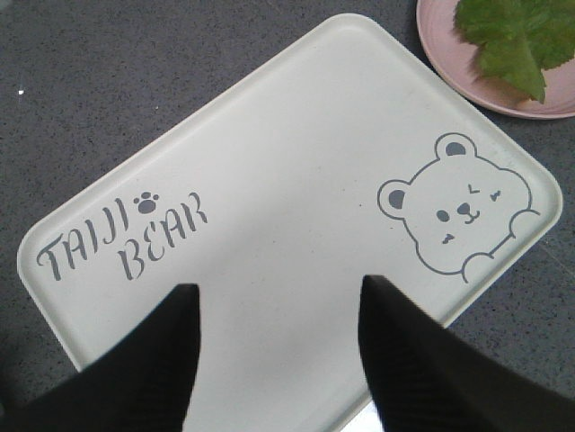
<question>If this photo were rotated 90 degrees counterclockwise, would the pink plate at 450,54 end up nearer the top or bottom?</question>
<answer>top</answer>
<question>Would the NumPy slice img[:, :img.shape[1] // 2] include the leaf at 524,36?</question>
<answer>no</answer>
